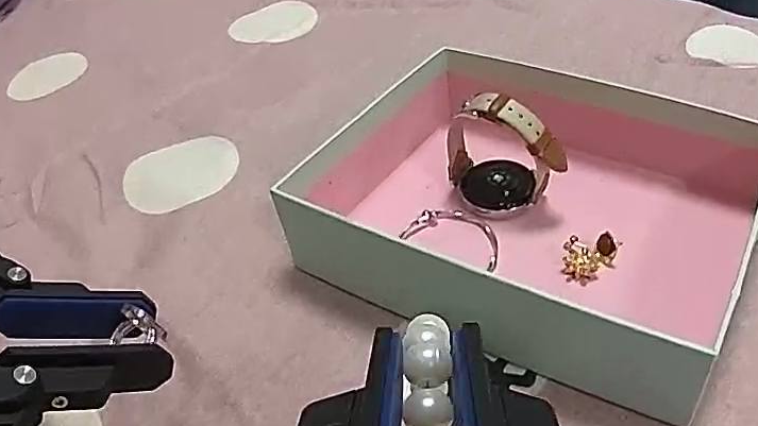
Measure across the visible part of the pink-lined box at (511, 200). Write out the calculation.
True span ≈ 20.9 cm
Opposite edges: (332, 137), (742, 282)
Span in pixels = √((742 − 332)² + (282 − 137)²) = 435 px
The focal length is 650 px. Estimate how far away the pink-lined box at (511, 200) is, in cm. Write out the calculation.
Distance from the camera = focal length × true span ÷ span in pixels = 650 × 20.9 ÷ 435 = 31.2 cm
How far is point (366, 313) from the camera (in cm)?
28.6
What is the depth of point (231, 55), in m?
0.462
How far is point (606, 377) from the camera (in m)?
0.229
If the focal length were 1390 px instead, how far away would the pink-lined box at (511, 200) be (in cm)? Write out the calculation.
Distance from the camera = focal length × true span ÷ span in pixels = 1390 × 20.9 ÷ 435 = 66.8 cm
